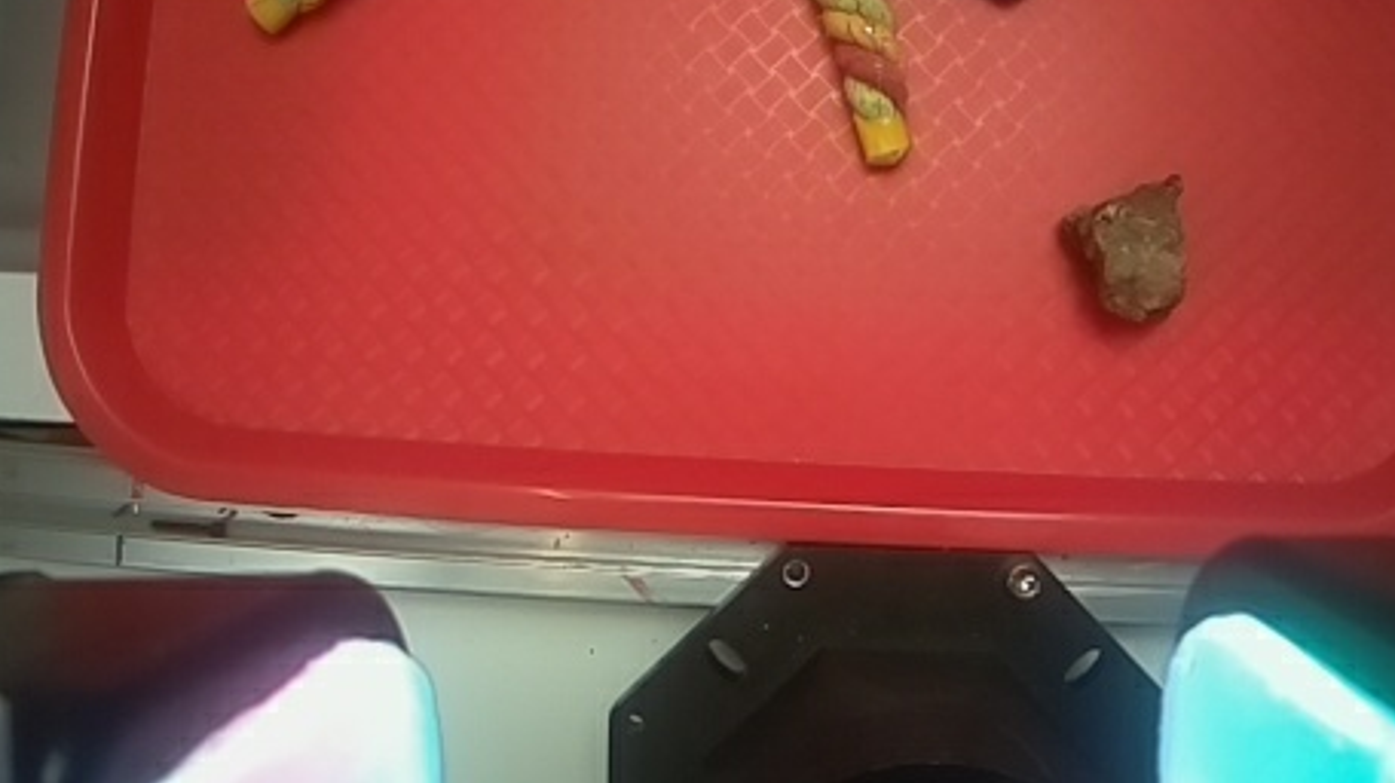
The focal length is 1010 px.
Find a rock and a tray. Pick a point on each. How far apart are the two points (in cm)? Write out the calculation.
Rock: at (1130, 252), depth ~ 25.7 cm
Tray: at (760, 435), depth ~ 28.1 cm
Offset in the image plane ~ 10.8 cm
Depth offset = 28.1 - 25.7 = 2.4 cm
Distance = sqrt(offset in the image plane**2 + depth offset**2) = sqrt(10.8**2 + 2.4**2) = 11.1 cm
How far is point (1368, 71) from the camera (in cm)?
28.5
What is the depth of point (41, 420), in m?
0.285
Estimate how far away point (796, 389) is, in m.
0.281
